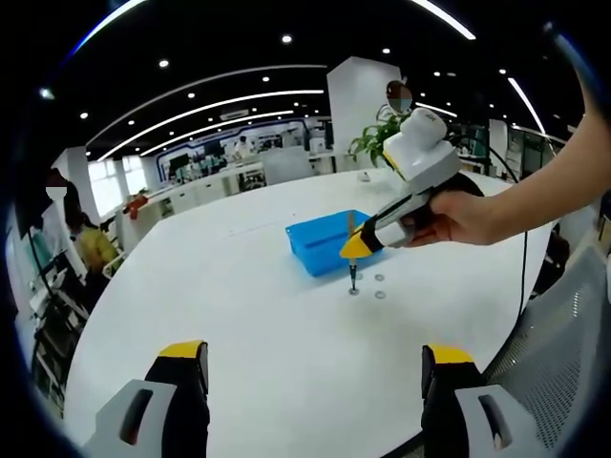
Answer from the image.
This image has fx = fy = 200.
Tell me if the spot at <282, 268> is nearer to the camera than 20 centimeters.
no
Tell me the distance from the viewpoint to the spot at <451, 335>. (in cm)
19.6 centimeters
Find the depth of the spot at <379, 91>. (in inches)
86.2 inches
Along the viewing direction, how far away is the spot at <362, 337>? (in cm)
22.4 centimeters
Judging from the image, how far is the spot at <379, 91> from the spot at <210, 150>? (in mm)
4266 millimeters
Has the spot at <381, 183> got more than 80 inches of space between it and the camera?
no
